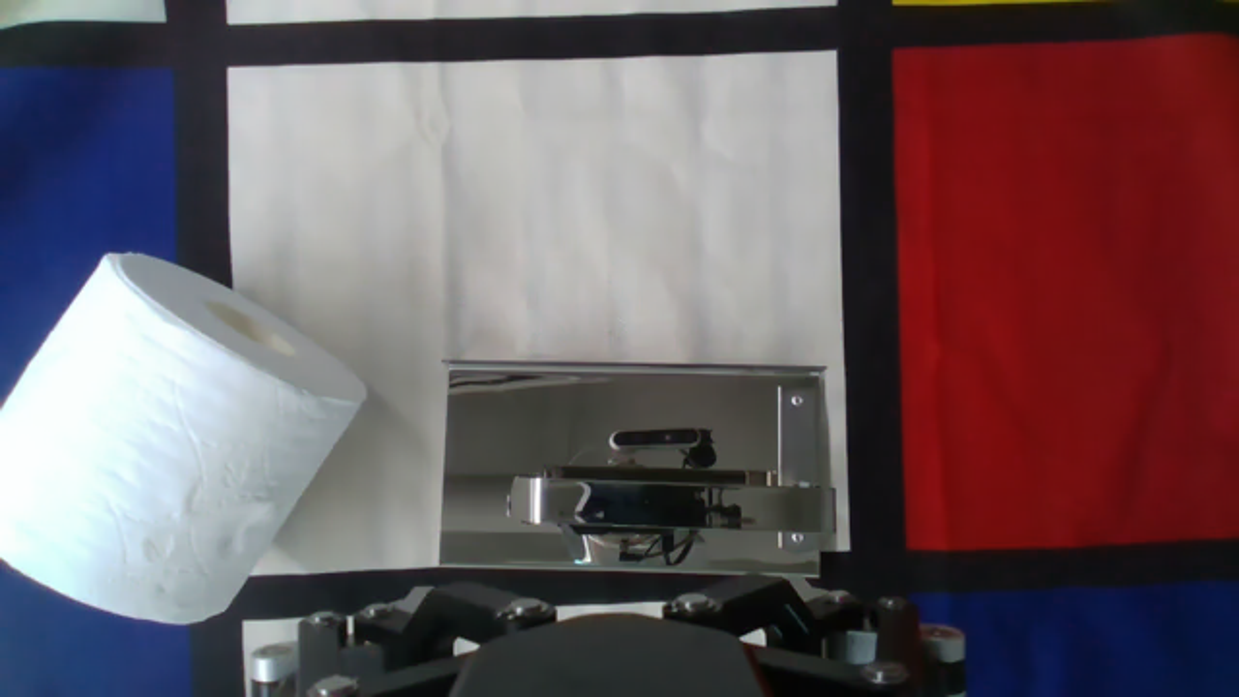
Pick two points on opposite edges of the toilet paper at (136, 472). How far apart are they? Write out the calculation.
True size ≈ 13.3 cm
Edge pixels: (59, 590), (249, 303)
Size in pixels = √((249 - 59)² + (590 - 303)²) = 344 px
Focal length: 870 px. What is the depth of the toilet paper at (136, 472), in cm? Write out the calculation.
Distance from the camera = focal length · true size / size in pixels = 870 · 13.3 / 344 = 33.6 cm
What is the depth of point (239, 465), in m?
0.330
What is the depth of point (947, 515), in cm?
42.3
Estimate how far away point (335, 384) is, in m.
0.374
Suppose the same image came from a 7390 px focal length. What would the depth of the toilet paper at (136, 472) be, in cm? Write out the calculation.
Distance from the camera = focal length · true size / size in pixels = 7390 · 13.3 / 344 = 285.7 cm
